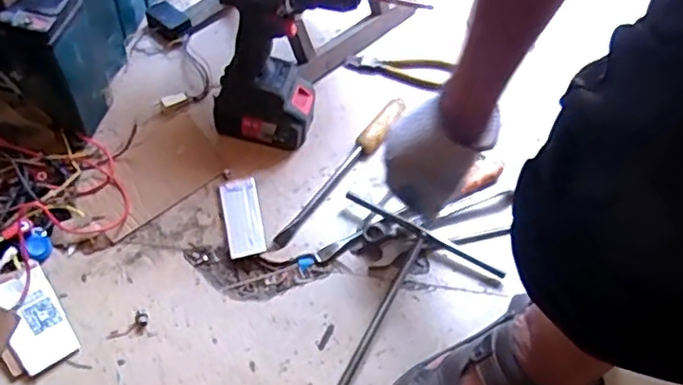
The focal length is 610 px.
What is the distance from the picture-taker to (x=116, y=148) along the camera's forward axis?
2.373 ft

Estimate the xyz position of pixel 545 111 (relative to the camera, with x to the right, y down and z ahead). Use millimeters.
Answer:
(274, -109, 819)

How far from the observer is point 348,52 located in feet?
2.781

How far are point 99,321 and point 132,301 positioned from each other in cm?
3.7

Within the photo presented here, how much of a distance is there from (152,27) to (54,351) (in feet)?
1.498

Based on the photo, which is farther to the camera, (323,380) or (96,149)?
(96,149)

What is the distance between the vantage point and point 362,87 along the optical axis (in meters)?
0.822

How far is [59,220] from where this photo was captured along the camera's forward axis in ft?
2.130

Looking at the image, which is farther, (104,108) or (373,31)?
(373,31)

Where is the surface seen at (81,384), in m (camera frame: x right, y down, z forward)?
(-0.248, 0.183, 0.572)

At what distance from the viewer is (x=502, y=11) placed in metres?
0.508

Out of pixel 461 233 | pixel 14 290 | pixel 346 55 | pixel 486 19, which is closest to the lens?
pixel 486 19

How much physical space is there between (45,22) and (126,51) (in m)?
0.208

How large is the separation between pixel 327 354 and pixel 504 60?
33.0cm

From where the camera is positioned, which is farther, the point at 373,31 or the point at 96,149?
the point at 373,31

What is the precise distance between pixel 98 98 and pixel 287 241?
281 millimetres

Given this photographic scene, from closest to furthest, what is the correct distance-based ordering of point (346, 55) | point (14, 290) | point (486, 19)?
1. point (486, 19)
2. point (14, 290)
3. point (346, 55)

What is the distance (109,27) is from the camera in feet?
2.541

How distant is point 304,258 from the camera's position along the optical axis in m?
0.673

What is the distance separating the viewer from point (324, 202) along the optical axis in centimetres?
71.3

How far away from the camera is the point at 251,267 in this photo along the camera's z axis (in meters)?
0.665

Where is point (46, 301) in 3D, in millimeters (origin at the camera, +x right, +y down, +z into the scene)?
(-296, 109, 603)

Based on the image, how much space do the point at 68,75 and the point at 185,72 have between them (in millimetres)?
189
